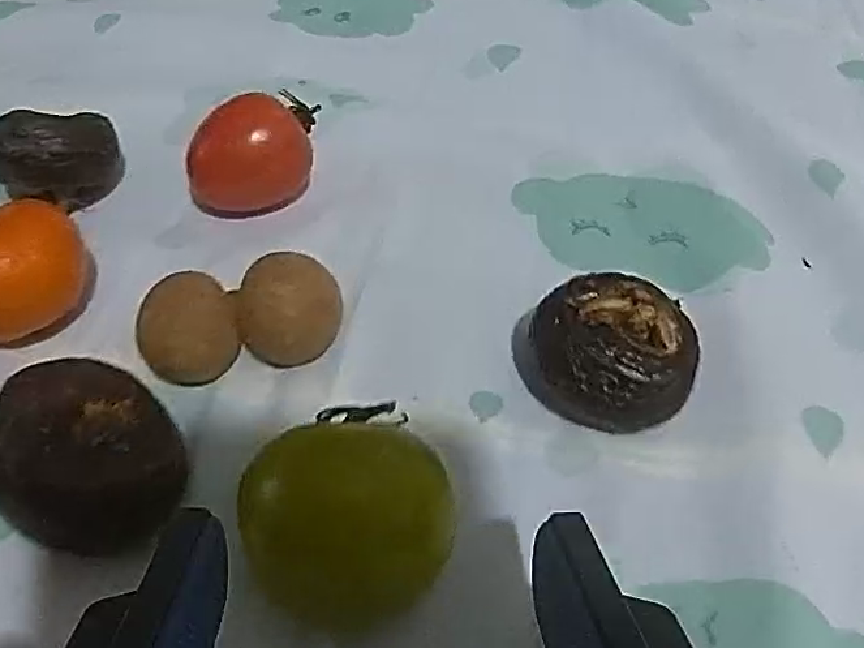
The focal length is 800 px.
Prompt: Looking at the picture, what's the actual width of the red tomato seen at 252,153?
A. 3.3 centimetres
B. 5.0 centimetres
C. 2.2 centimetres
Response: A

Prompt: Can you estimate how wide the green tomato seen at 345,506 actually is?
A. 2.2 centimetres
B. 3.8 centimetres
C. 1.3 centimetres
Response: B

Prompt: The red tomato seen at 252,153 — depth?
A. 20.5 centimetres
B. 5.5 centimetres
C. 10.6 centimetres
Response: A

